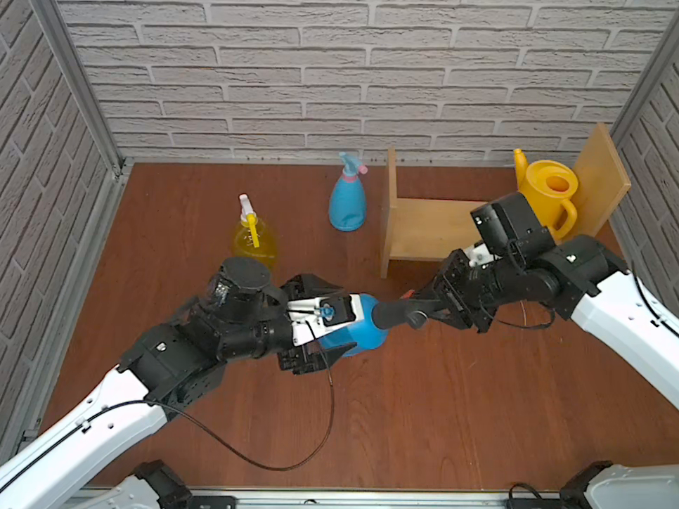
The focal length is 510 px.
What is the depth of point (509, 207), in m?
0.587
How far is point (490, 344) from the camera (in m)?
0.946
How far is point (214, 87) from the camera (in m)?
1.103
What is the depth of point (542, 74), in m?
1.079
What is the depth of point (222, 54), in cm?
104.2
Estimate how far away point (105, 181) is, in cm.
124.6
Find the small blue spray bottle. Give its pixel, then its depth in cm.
(346, 206), 105.4 cm
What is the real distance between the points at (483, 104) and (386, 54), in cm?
26.2
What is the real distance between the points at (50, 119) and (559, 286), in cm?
94.7
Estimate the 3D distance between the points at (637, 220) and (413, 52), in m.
0.623
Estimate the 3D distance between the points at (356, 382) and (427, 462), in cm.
17.0
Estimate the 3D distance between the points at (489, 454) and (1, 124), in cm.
96.3
